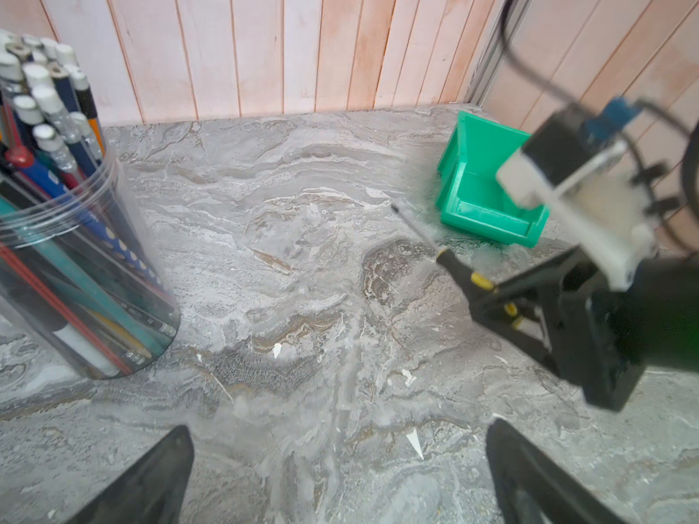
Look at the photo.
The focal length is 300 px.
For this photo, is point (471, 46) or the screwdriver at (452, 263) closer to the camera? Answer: The screwdriver at (452, 263)
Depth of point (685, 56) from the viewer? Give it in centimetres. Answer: 47.5 centimetres
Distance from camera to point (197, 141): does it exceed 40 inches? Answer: No
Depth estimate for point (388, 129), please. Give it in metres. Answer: 0.547 metres
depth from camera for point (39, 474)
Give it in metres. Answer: 0.176 metres
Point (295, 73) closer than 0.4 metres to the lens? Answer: No
